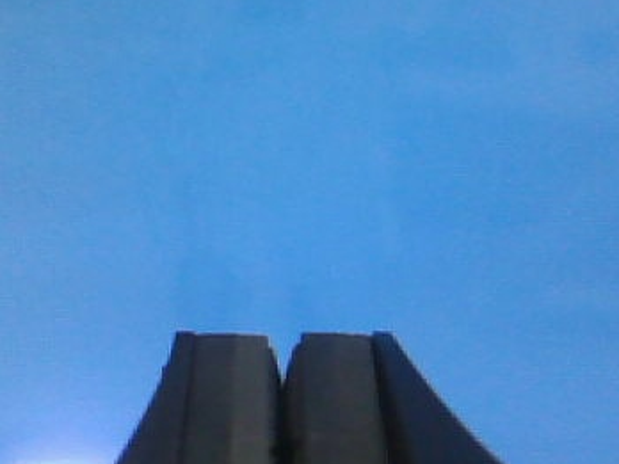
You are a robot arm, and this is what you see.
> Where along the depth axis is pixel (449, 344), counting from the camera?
0.504 m
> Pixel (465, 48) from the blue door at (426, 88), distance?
0.026 m
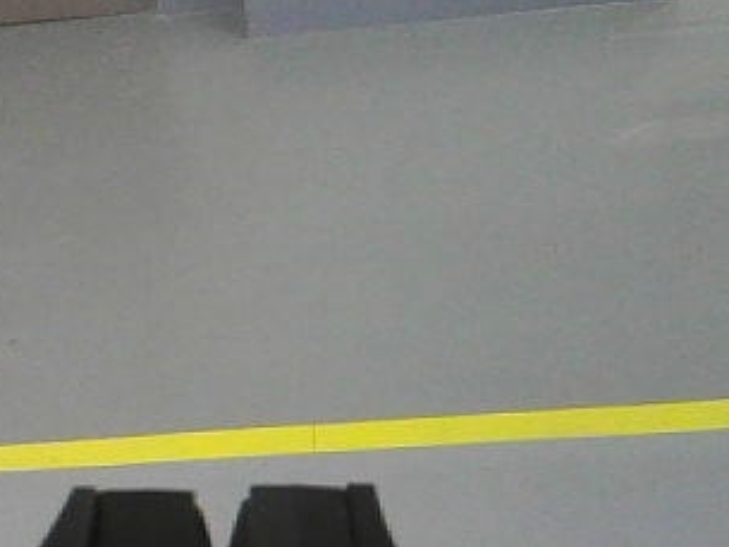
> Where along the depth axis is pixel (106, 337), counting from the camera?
1.703 m
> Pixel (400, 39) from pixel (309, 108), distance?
0.382 m
